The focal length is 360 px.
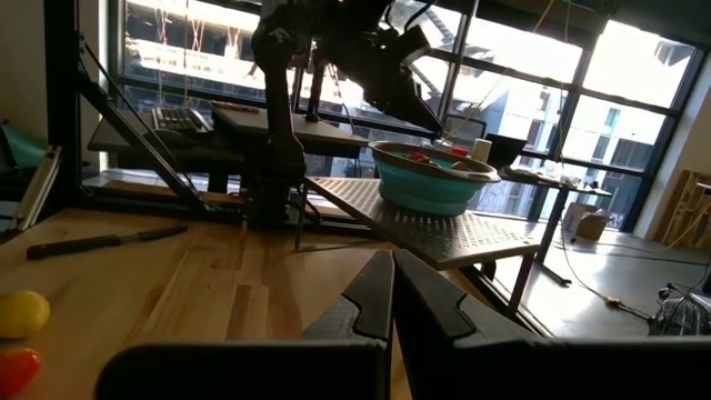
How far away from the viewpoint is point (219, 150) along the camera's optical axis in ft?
3.24

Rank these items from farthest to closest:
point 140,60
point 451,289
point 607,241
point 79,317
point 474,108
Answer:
point 607,241 > point 474,108 > point 140,60 > point 79,317 > point 451,289

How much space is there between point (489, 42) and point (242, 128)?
3.27m

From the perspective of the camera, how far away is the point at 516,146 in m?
2.76

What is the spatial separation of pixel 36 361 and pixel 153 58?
3.47 meters

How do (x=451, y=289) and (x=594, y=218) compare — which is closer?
(x=451, y=289)

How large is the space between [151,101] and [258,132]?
276.0 cm

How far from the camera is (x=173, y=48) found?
3096mm

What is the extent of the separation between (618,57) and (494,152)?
7.921 ft

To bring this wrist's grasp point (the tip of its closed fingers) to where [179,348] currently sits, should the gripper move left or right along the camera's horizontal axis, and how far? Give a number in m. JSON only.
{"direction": "left", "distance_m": 0.028}

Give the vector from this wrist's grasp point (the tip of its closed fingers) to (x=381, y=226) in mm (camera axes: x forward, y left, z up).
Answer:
(345, -13, -14)

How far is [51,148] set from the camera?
1.958 ft

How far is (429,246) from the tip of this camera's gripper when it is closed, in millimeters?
321

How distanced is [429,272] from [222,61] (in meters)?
3.57

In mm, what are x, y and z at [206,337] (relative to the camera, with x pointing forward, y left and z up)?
(397, 174, -152)

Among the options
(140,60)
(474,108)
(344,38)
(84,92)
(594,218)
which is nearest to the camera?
(344,38)

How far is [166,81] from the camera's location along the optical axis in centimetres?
315.3

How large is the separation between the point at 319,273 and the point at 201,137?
0.68 metres

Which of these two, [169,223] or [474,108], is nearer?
[169,223]

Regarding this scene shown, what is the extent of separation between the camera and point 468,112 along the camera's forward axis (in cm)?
364.9

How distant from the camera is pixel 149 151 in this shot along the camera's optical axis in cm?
63.8

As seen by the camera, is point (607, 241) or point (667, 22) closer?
point (667, 22)

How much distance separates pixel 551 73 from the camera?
12.284 feet

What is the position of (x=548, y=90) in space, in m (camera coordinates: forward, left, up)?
(3.738, -1.935, 1.145)

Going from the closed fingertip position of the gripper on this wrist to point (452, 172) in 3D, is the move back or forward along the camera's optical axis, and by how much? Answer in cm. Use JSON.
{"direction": "forward", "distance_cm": 36.0}

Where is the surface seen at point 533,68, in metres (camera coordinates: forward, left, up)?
(3.693, -1.763, 1.360)

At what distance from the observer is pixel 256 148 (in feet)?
3.32
